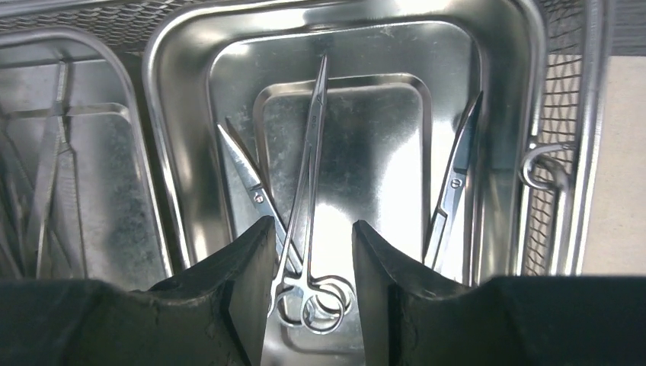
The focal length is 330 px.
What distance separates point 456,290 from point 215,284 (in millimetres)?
53

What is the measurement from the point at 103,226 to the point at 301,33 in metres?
0.174

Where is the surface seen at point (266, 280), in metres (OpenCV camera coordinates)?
(-0.020, 0.035, 0.122)

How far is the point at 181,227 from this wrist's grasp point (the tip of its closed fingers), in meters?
0.065

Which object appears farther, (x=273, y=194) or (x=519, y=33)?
(x=273, y=194)

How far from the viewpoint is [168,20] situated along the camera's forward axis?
136 millimetres

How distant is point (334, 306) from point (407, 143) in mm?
112

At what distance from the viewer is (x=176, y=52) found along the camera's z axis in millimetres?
148

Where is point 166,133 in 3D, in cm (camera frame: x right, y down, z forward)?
(-7.0, -2.5, 15.0)

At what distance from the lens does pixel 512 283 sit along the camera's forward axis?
0.113 feet

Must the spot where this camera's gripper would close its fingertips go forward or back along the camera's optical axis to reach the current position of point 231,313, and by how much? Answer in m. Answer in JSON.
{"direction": "back", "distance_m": 0.076}

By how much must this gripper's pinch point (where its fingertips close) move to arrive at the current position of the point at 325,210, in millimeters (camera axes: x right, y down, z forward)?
(7, -4, 45)

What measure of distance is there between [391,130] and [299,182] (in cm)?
6.0

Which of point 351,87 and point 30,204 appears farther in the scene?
point 30,204

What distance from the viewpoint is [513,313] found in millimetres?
33

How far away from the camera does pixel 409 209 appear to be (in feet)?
0.617

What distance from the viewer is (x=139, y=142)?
14.7cm

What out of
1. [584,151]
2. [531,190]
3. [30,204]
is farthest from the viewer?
[30,204]

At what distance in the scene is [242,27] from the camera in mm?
161

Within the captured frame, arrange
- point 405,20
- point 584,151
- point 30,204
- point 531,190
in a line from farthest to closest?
1. point 30,204
2. point 405,20
3. point 531,190
4. point 584,151

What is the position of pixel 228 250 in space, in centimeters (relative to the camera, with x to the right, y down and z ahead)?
(-2.8, 2.0, 10.3)

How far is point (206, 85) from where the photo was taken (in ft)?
0.597

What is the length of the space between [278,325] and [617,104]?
0.229 m

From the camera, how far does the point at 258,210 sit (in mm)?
198

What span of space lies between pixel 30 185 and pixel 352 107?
0.211m

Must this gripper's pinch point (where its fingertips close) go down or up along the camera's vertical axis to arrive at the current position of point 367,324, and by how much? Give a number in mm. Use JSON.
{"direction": "down", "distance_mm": 24}

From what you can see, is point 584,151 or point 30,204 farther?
point 30,204
